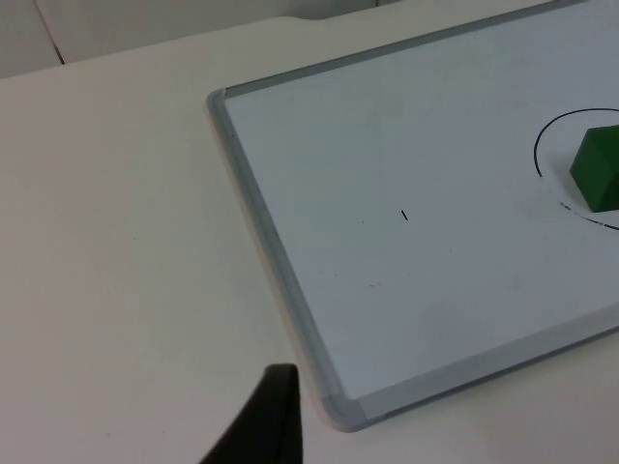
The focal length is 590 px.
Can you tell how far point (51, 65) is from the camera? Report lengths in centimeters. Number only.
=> 69.4
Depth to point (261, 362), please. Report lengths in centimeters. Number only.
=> 43.1
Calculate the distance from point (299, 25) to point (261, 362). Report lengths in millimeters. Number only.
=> 455
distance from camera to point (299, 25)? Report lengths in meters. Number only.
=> 0.722
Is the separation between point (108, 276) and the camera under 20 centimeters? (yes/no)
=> No
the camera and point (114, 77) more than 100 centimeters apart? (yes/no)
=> No
